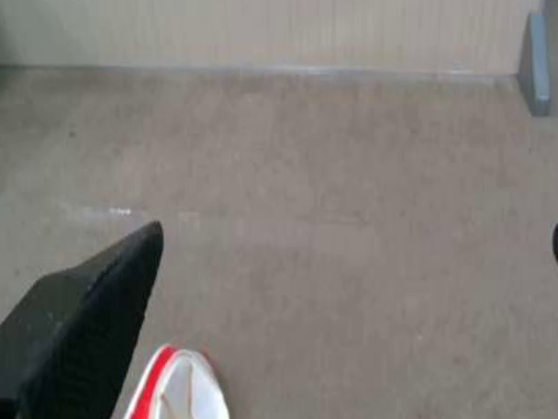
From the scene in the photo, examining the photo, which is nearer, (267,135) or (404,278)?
(404,278)

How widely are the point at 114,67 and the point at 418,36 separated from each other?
73.7 centimetres

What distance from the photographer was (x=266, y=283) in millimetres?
616

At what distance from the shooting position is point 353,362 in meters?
0.514

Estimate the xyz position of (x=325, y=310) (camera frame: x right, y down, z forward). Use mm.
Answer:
(61, 98, 572)

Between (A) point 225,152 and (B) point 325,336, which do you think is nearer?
(B) point 325,336

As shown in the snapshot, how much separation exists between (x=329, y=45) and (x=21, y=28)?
2.439 feet

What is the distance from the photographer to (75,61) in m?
1.159

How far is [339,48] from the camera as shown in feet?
3.403

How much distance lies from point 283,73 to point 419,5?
33.2 cm

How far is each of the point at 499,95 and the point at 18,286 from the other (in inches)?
36.67

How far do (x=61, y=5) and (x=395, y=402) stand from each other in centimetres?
102.4

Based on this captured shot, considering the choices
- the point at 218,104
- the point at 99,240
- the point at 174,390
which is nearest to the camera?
the point at 174,390

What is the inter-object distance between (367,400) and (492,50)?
0.764m

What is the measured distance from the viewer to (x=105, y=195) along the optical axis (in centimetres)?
79.3

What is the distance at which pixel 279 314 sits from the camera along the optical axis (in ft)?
1.886

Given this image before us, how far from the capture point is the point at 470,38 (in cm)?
97.4

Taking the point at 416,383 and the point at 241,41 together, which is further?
the point at 241,41

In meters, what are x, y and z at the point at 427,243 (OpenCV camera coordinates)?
(0.218, 0.038, 0.638)

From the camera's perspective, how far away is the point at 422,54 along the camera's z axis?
1.010 meters

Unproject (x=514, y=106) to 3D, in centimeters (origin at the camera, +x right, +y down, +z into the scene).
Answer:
(49.3, -16.3, 89.5)

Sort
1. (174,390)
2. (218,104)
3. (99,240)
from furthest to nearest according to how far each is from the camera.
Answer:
(218,104) → (99,240) → (174,390)

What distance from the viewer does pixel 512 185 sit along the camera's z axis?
28.21 inches
